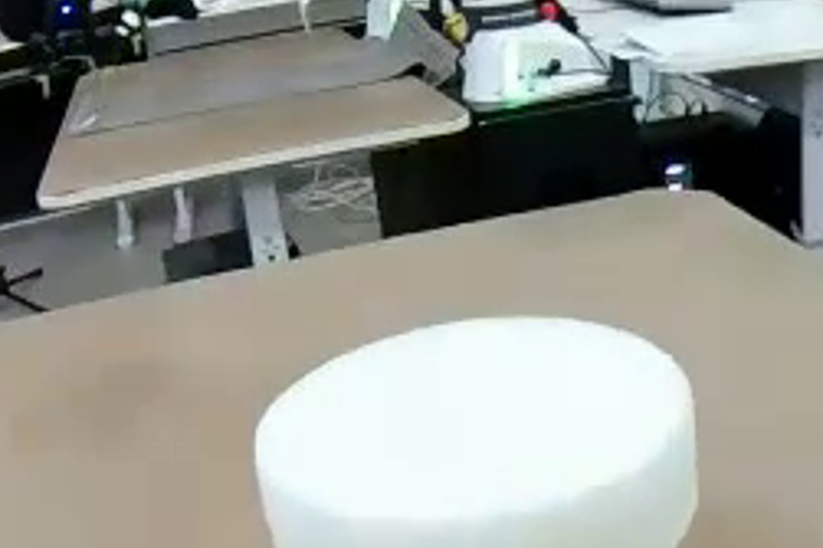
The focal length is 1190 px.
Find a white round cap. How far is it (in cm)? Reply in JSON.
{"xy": [454, 467], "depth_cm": 12.7}
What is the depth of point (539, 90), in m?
1.720
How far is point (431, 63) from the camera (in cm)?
197.7
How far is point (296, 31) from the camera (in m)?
2.738
